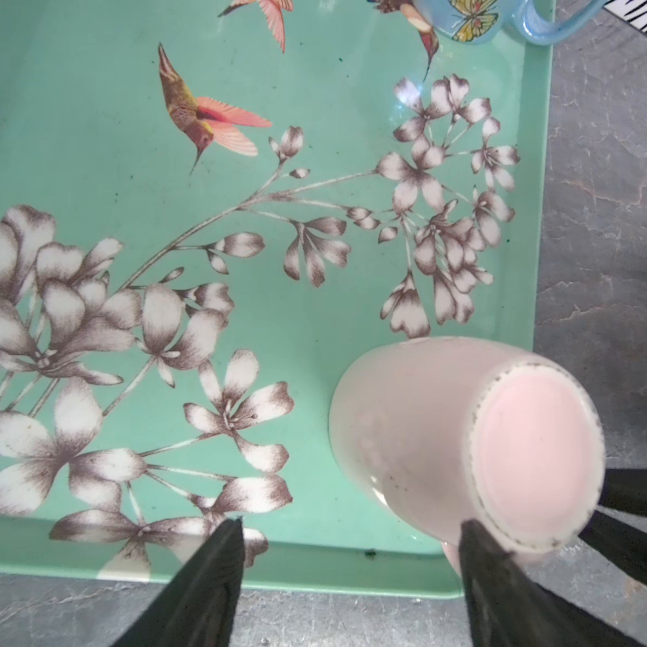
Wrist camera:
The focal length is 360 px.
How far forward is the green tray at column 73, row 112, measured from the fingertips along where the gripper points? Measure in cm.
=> ~14.4 cm
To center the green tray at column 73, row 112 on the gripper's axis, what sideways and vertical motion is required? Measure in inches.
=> left by 5.3 in / up by 3.8 in
